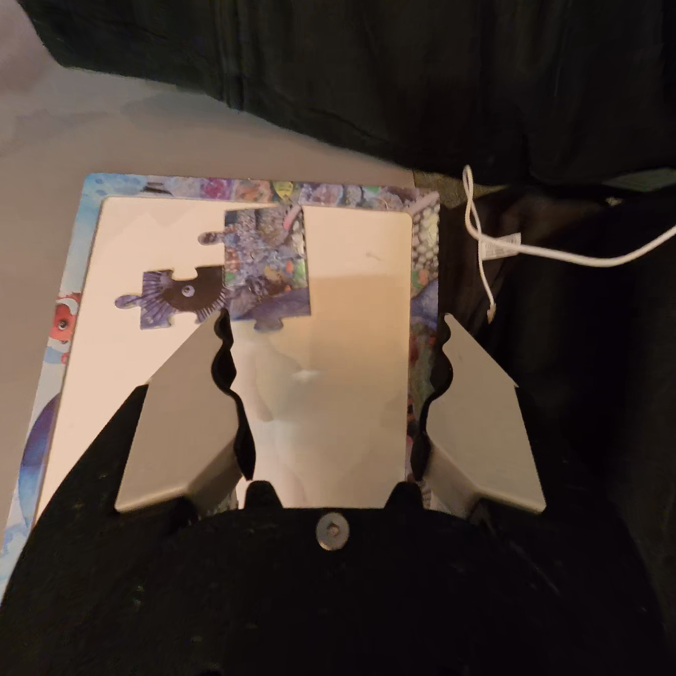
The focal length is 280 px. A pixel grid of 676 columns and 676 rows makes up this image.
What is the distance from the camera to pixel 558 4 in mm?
130

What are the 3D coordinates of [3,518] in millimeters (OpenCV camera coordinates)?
(-171, 93, 145)

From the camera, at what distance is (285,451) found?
0.147 metres

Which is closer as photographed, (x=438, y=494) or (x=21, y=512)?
(x=438, y=494)

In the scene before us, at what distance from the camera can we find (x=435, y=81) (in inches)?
5.53

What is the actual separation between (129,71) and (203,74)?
3.6cm

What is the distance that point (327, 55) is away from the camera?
12.9cm

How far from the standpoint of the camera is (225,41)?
123 mm

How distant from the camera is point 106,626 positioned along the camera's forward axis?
40 millimetres

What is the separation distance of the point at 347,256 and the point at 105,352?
5.73 inches

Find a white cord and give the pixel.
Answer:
(549, 255)

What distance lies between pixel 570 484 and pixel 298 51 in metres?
0.186

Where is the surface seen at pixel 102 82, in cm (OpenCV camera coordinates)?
(-15.4, -16.7, 18.5)

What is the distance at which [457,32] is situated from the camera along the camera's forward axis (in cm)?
13.1

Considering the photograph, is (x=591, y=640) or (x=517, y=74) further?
(x=517, y=74)

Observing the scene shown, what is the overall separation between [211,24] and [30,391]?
0.201 metres

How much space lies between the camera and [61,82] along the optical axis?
0.611 feet

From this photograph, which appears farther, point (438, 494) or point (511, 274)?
point (511, 274)
